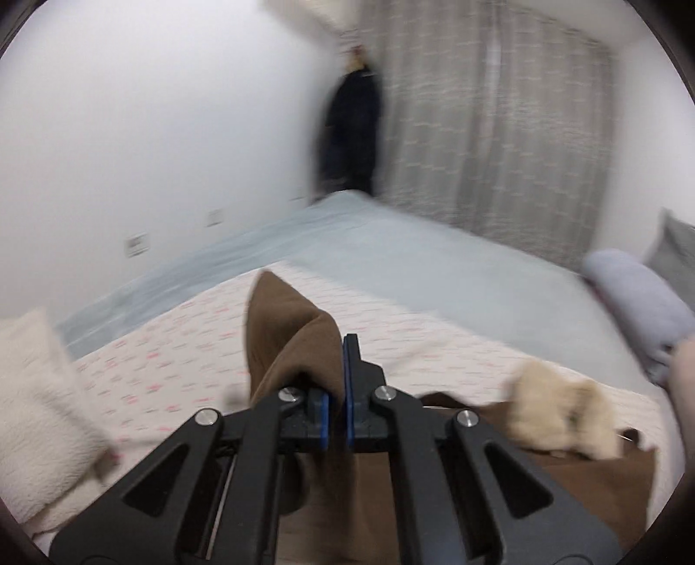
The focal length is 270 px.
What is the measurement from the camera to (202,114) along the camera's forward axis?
1.028 metres

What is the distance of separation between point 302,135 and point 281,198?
20.52 inches

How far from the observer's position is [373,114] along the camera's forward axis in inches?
74.29

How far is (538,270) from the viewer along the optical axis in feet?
3.030

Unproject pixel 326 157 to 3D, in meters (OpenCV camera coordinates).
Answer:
(-0.081, -0.980, 2.028)

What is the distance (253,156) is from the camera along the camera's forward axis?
147.1 cm

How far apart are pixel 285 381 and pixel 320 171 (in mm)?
2259

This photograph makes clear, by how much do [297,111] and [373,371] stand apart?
6.538ft

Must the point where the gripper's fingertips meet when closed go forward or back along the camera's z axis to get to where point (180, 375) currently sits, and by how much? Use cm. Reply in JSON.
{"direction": "forward", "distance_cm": 16.7}

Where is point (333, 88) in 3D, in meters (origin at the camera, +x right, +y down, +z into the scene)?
(-0.025, -1.606, 1.852)

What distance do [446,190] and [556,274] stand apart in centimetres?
132.3

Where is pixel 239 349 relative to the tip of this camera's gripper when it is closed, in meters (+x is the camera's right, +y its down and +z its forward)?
(-0.144, 0.071, 0.236)

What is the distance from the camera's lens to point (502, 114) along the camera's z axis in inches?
60.54

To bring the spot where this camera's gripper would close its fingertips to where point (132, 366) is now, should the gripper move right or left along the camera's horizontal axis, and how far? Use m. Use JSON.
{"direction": "left", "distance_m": 0.289}

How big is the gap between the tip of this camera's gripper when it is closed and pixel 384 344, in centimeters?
29.7

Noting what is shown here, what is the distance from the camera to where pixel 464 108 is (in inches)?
65.57

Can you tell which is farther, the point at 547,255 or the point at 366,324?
the point at 547,255

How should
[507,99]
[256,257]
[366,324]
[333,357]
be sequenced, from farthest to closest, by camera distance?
[507,99] → [256,257] → [366,324] → [333,357]

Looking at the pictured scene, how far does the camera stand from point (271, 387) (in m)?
0.089

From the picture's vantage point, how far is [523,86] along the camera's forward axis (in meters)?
1.339

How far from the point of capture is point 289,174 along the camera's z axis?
1.829m

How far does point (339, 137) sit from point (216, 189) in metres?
1.093

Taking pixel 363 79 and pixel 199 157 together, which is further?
pixel 363 79

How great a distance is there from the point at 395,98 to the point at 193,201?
5.932 ft

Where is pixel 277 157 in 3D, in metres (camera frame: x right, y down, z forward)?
(-0.401, -0.818, 1.662)

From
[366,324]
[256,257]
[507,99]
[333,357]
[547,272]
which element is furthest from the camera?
[507,99]

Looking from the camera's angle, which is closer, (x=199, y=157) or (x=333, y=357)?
(x=333, y=357)
